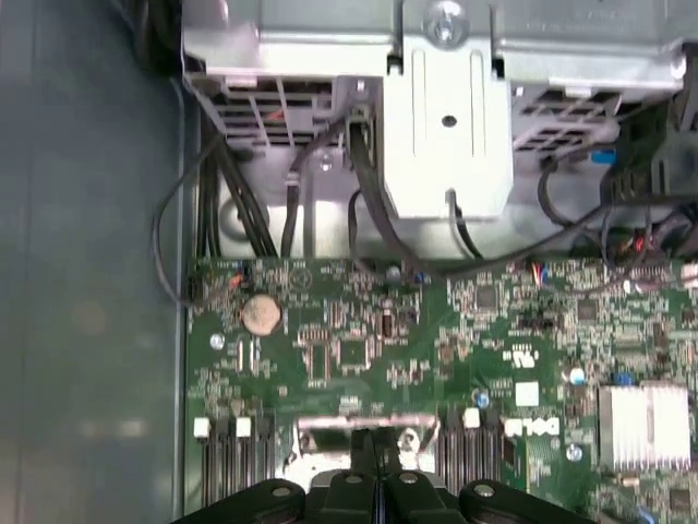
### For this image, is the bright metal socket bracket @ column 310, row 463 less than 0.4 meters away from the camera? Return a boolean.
True

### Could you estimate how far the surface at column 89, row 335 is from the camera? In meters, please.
It's about 0.142 meters away.

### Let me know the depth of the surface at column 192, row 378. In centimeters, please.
Estimated at 23.0 centimeters.

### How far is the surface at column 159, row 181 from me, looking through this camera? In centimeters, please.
Around 19.9 centimeters.

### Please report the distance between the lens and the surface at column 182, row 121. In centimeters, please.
Looks like 22.7 centimeters.

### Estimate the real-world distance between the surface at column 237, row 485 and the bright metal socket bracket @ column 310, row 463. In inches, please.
Best guess: 1.6 inches.

